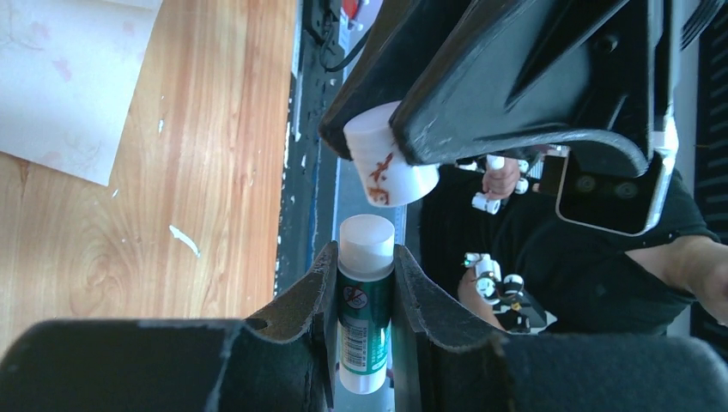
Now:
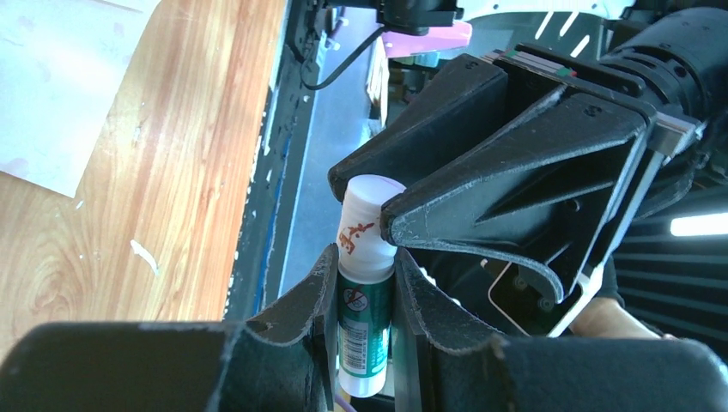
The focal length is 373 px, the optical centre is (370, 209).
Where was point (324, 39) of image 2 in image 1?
[346, 21]
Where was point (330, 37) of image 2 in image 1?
[352, 18]
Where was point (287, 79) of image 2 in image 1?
[310, 64]
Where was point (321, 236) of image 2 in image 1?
hidden
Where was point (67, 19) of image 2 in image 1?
[78, 22]
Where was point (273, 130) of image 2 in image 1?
[302, 116]
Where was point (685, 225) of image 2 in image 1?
out of view
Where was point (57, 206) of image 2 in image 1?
[95, 194]
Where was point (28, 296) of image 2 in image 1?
[80, 276]
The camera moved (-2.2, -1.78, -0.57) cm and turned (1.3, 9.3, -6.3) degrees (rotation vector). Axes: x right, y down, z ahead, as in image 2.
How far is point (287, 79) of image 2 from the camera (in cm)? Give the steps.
Same point in image 1: (310, 64)
Lens distortion: small
Corrected for the turn = (310, 64) rotated by (-1.3, -9.3, 6.3) degrees = (263, 59)
Parallax in x = 263 - 287 = -24 px
Pixels from centre = 263 - 370 = -107 px
Depth = (focal length · move right - pixels from centre · move ahead) / parallax = (373 · (-2.2) - (-107) · (-0.57)) / (-24) = (-820.6 - 60.99) / (-24) = -881.59 / (-24) = 36.7 cm
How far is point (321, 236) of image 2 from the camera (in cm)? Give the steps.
Same point in image 1: hidden, so can't triangulate
Depth ≈ 60.4 cm
